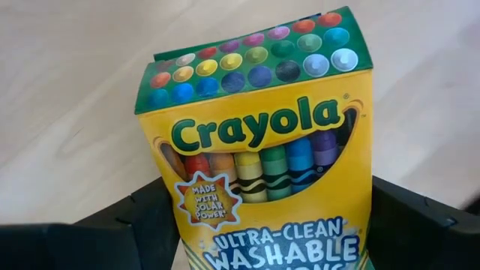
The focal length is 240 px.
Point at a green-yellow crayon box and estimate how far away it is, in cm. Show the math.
Position in the image: (253, 107)
Edge pixels: (147, 138), (370, 138)
Size in pixels = 370 - 147 = 223 px
Physical size ≈ 6.7 cm
Distance from the camera = focal length · physical size / size in pixels = 240 · 6.7 / 223 = 7.2 cm
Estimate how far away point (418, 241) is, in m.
0.062
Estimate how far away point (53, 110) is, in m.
0.114
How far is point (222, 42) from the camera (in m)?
0.085
